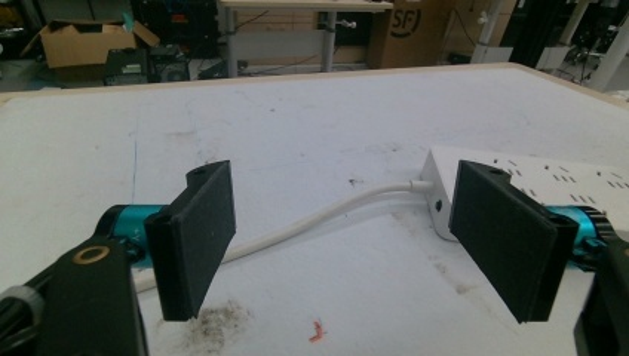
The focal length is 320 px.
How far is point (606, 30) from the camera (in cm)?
186.2
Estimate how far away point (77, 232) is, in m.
0.210
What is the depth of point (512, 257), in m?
0.078
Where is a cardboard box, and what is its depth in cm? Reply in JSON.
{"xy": [410, 27], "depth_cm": 244.2}
